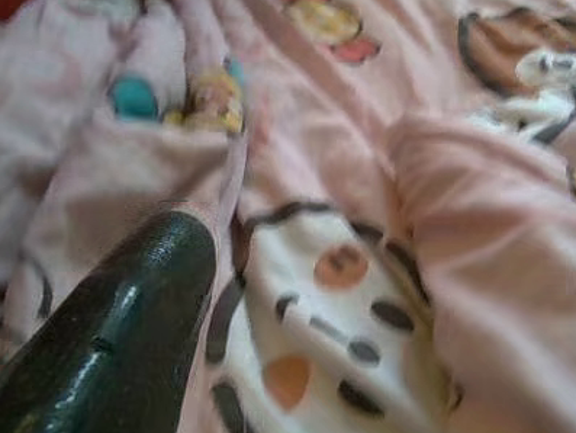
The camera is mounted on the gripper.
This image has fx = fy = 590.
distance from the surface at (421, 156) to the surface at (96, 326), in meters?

That's roughly 0.277 meters.

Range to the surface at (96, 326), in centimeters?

Looks like 6.9 centimeters.

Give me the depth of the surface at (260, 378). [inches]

10.3 inches, roughly.

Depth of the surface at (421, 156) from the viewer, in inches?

I'd say 12.8 inches.

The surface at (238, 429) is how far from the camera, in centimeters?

About 24.3 centimeters.

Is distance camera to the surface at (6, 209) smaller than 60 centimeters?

yes

